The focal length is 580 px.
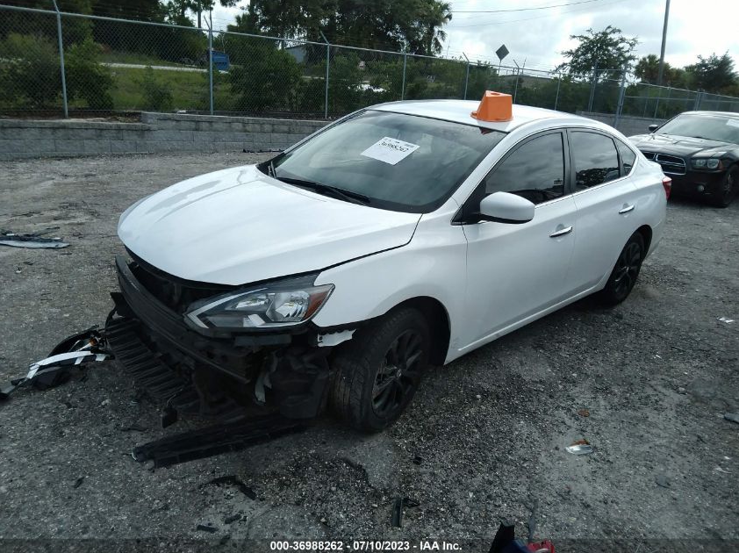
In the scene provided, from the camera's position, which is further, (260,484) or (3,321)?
(3,321)

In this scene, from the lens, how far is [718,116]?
1168 centimetres

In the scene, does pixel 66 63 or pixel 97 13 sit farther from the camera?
pixel 97 13

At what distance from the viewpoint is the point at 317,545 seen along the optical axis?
245cm

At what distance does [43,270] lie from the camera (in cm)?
506

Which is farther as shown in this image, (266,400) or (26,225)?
(26,225)

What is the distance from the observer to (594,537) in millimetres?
2647

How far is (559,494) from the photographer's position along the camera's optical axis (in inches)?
114

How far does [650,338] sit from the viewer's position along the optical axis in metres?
4.85

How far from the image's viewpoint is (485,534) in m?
2.60

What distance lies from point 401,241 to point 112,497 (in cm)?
180

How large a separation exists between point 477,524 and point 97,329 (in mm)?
2756

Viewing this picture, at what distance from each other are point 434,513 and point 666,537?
1.08 meters

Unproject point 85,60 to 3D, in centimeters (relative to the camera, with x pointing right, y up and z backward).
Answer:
(-526, 401, -1073)

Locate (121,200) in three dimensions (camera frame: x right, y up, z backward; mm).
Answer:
(-3252, 996, -7595)

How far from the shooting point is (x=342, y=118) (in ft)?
15.3

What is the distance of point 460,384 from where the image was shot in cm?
384

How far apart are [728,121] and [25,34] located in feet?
43.3

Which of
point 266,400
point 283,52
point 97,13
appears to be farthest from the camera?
point 97,13

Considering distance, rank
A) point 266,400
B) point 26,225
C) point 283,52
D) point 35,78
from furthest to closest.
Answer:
1. point 283,52
2. point 35,78
3. point 26,225
4. point 266,400

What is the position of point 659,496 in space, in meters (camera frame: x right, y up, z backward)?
(1.48, -1.12, -2.95)

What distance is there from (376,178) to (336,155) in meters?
0.53

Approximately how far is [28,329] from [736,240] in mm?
8918
